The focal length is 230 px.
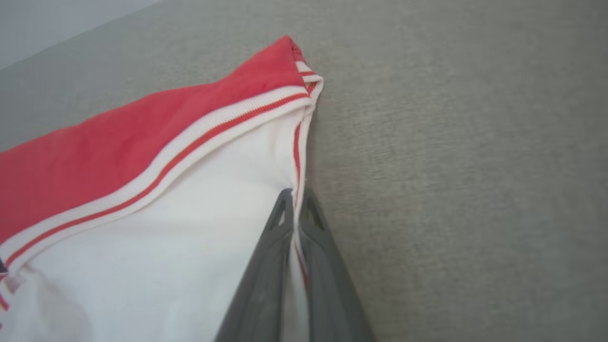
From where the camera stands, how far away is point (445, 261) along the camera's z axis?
9.0 centimetres

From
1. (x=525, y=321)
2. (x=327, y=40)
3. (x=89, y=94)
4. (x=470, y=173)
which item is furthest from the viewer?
(x=89, y=94)

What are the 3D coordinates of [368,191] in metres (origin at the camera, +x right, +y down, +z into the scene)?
(0.029, 0.001, 0.107)

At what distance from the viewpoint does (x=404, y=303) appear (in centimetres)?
8.7

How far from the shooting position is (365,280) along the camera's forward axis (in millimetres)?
93

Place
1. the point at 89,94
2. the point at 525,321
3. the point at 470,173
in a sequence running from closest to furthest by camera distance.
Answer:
the point at 525,321 → the point at 470,173 → the point at 89,94

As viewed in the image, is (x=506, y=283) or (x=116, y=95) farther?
(x=116, y=95)

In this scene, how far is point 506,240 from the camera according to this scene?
0.292 feet

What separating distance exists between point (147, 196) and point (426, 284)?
0.460ft

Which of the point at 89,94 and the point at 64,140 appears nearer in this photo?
the point at 64,140

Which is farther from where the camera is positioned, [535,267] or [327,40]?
[327,40]

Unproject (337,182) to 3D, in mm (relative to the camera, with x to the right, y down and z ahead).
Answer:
(16, -3, 111)

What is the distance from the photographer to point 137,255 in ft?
0.374

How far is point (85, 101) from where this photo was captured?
0.175 meters

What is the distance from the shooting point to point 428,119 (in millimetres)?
117

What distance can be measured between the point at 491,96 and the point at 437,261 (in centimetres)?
9.2

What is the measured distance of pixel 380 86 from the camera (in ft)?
0.429

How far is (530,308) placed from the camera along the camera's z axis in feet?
0.259

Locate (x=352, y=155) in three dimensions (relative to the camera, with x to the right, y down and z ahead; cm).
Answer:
(2.4, -1.7, 11.6)

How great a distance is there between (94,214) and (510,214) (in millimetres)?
202

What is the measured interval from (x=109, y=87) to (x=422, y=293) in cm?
24.9

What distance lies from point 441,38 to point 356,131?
0.086 m

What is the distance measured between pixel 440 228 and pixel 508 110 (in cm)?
7.3
